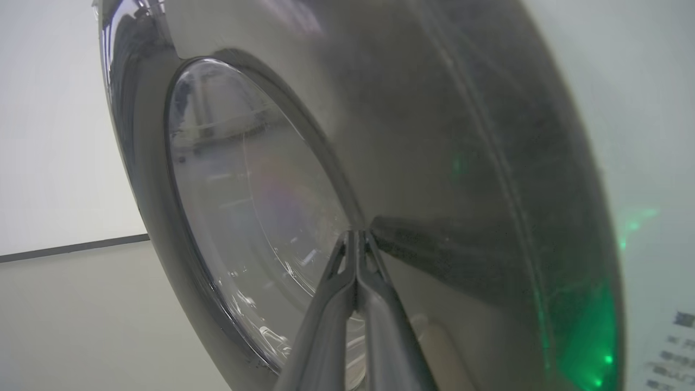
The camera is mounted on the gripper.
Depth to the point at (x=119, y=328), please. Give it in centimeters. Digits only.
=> 75.3
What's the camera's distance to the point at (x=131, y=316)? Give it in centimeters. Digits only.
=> 79.2
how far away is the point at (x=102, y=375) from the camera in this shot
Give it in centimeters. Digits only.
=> 63.6
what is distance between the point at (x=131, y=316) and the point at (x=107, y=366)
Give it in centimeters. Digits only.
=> 15.4
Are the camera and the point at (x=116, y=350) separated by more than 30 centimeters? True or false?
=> true
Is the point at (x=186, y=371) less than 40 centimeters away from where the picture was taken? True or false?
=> false
